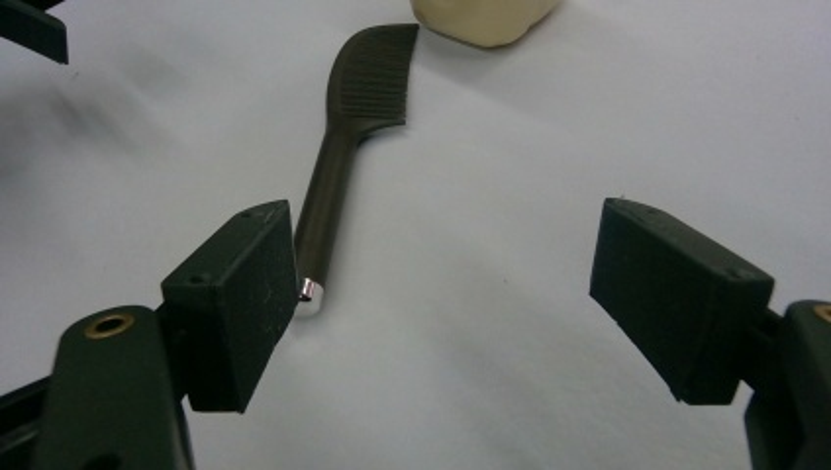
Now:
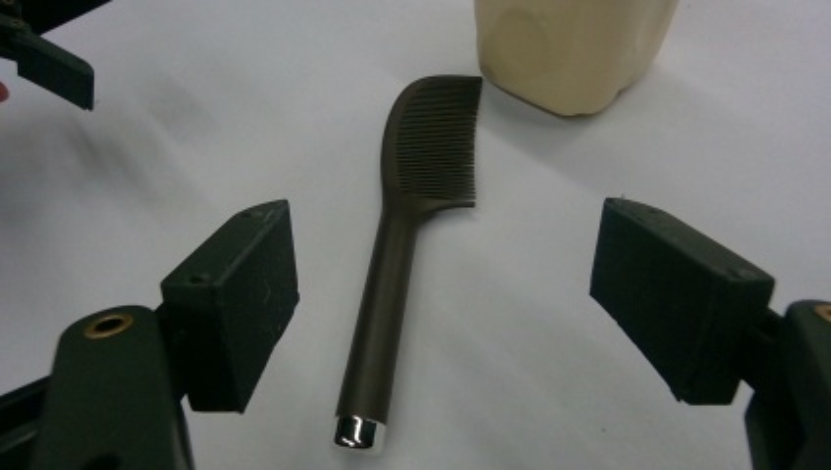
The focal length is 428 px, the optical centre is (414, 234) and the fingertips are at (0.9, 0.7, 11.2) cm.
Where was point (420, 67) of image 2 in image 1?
[364, 21]
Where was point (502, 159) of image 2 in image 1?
[432, 87]
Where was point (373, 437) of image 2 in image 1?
[311, 294]
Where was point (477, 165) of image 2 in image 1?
[409, 93]
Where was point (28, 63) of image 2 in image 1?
[3, 22]
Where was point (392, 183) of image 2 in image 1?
[336, 109]
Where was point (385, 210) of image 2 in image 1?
[328, 131]
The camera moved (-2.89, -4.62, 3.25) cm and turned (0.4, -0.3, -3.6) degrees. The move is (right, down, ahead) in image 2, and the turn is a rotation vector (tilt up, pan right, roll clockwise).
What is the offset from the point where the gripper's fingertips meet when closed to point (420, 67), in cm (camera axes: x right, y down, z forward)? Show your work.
Match in image 1: (364, 21)
Lens distortion: small
Corrected for the turn = (364, 21) rotated by (-0.4, 0.3, 3.6) degrees = (380, 22)
Parallax in y = 22 - 67 = -45 px
Pixels from centre = 22 - 234 = -212 px
Depth = (focal length × move down - pixels from centre × move ahead) / parallax = (428 × (-4.62) - (-212) × 3.25) / (-45) = (-1977.36 - (-689)) / (-45) = -1288.36 / (-45) = 28.6 cm
Right of the camera = (x - centre x) × depth / focal length = (420 - 414) × 28.6 / 428 = 0.4 cm
Down from the camera = (y - centre y) × depth / focal length = (67 - 234) × 28.6 / 428 = -11.2 cm
Offset = (right, down, depth) - fingertips = (0.4, -11.2, 28.6) - (0.9, 0.7, 11.2) = (-0.5, -11.9, 17.4) cm
If I closed now, would that point be between the fingertips? no
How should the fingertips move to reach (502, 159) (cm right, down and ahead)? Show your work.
Match in image 1: (432, 87)
Lens distortion: small
Corrected for the turn = (432, 87) rotated by (-0.4, 0.3, 3.6) degrees = (443, 92)
Parallax in y = 92 - 159 = -67 px
Pixels from centre = 92 - 234 = -142 px
Depth = (focal length × move down - pixels from centre × move ahead) / parallax = (428 × (-4.62) - (-142) × 3.25) / (-67) = (-1977.36 - (-461.5)) / (-67) = -1515.86 / (-67) = 22.6 cm
Right of the camera = (x - centre x) × depth / focal length = (502 - 414) × 22.6 / 428 = 4.6 cm
Down from the camera = (y - centre y) × depth / focal length = (159 - 234) × 22.6 / 428 = -4.0 cm
Offset = (right, down, depth) - fingertips = (4.6, -4.0, 22.6) - (0.9, 0.7, 11.2) = (3.7, -4.7, 11.4) cm
If I closed now, would that point be between the fingertips? no
